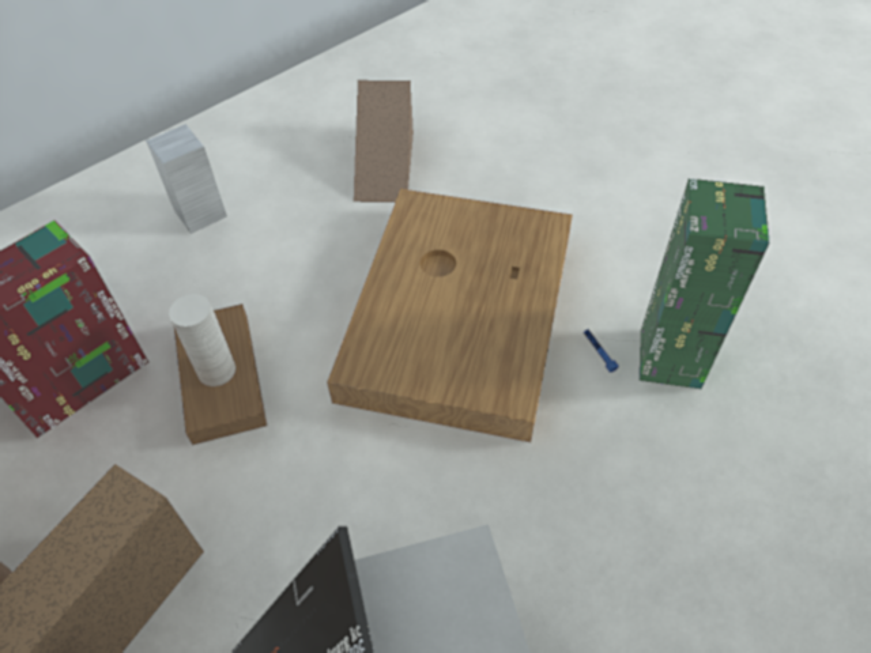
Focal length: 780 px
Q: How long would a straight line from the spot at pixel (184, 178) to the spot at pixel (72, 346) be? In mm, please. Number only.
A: 149
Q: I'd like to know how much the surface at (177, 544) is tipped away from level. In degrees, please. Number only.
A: 90
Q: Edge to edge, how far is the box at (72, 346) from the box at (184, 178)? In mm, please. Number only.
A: 93
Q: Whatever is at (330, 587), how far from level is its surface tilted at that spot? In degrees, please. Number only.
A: 59
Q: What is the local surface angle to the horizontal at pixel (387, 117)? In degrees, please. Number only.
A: 32
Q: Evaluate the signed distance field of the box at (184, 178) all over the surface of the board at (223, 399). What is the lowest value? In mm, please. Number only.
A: 90
